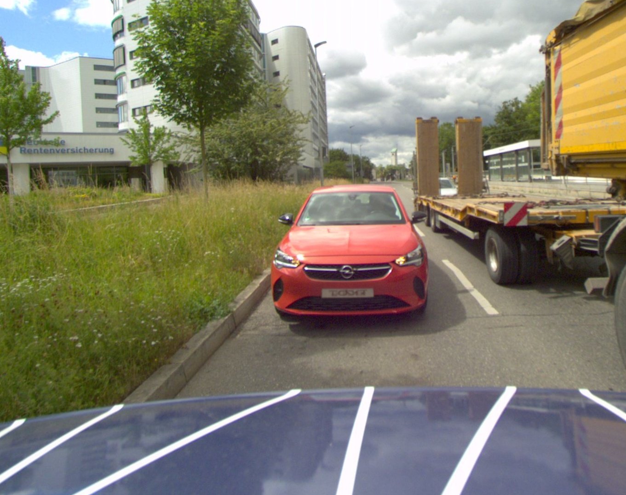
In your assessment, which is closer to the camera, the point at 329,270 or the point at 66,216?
the point at 329,270

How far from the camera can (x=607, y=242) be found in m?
2.76

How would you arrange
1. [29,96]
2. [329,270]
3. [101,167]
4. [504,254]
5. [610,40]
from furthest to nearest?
1. [101,167]
2. [29,96]
3. [504,254]
4. [329,270]
5. [610,40]

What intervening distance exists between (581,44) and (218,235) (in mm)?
6415

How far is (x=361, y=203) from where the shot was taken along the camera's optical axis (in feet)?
18.1

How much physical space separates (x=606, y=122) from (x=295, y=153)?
19.7 m

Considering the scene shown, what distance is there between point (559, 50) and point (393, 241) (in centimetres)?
260

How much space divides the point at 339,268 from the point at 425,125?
10792mm

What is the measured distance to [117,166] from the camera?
147 feet

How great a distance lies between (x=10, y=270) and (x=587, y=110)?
6.68m

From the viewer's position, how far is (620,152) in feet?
7.49

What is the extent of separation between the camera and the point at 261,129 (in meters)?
19.7

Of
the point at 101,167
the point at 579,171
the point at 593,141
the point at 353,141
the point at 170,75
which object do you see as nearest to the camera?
the point at 593,141

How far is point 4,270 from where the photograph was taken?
5891 mm

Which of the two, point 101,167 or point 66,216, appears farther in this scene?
point 101,167

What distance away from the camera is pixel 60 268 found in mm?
5932

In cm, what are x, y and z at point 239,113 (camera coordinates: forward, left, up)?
(1168, 198, 377)

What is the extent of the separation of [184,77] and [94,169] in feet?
125

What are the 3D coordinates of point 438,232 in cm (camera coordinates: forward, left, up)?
(1029, -321, 37)

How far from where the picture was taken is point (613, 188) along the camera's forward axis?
2.51 metres

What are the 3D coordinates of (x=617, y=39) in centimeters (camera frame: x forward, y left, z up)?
(215, -186, 124)

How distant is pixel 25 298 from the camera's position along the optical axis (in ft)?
15.7

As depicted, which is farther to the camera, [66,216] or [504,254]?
[66,216]
